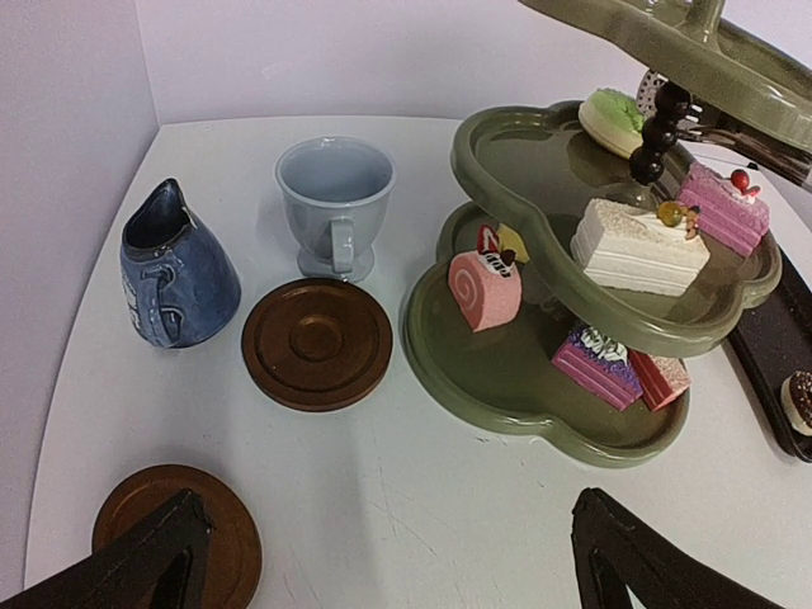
Q1. Suppose a robot labels objects in order along a horizontal pass, and the dark-blue cup gets a later label than the pink roll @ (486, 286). Did it start at the right or left?
A1. Right.

Q2. To narrow the gap between the dark-blue cup and the pink roll by nudging only the pink roll, which side of the pink roll do you touch, left or right, in the camera's view?
A2. Right.

